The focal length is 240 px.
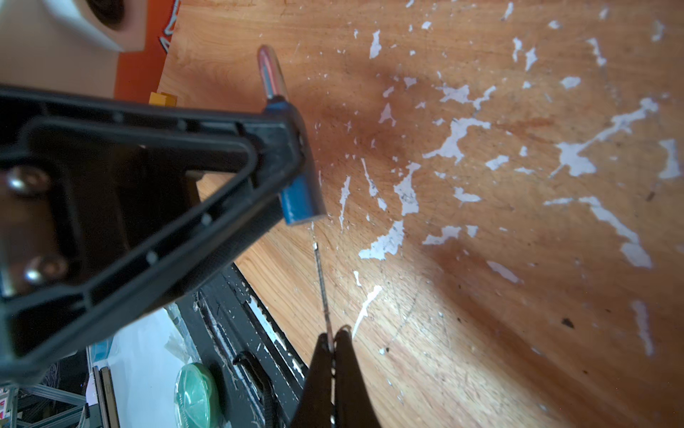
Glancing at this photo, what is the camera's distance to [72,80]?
0.098 m

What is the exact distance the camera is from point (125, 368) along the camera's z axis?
1.434ft

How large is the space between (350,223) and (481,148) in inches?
3.67

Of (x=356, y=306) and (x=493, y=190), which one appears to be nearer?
(x=493, y=190)

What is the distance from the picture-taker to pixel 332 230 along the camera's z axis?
0.189 metres

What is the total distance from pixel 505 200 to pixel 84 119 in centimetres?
16.7

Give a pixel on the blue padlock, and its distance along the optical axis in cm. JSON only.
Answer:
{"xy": [299, 200], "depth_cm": 7.2}

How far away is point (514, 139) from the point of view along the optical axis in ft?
0.408

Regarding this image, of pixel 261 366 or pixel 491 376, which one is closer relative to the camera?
pixel 491 376

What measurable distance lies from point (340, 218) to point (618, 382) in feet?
0.499

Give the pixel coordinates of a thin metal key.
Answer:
[320,274]

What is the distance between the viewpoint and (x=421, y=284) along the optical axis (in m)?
0.145

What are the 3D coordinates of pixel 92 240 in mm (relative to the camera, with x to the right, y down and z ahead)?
(-65, 9, 65)

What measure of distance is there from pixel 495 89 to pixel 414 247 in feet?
0.310

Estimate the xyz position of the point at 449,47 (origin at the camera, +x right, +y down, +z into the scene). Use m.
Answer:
(0.072, -0.092, 0.149)

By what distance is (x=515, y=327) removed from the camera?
117 millimetres

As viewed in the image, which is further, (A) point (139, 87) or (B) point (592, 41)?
(A) point (139, 87)

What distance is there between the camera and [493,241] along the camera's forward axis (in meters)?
0.125

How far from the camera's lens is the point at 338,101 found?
198mm
